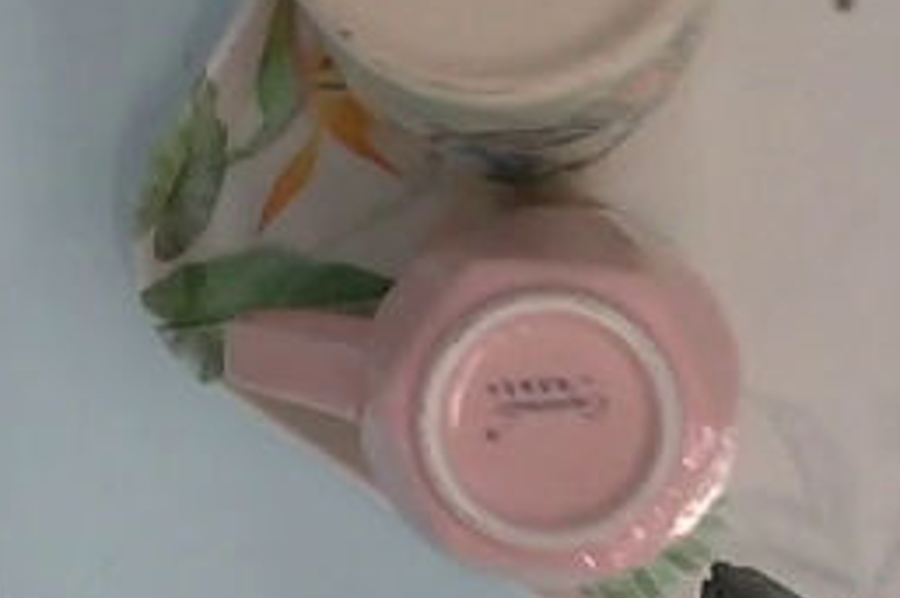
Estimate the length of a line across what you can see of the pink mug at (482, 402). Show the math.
Physical size ≈ 6.9 cm
Edges: (398, 509), (622, 227)
Size in the image = √((622 − 398)² + (509 − 227)²) = 360 px
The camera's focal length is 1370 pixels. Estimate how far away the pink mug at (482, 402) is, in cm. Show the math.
Distance = focal length × physical size ÷ size in the image = 1370 × 6.9 ÷ 360 = 26.3 cm
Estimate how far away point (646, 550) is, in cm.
25.1
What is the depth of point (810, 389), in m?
0.351
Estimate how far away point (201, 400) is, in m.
0.374
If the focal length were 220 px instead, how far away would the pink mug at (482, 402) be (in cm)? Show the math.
Distance = focal length × physical size ÷ size in the image = 220 × 6.9 ÷ 360 = 4.2 cm
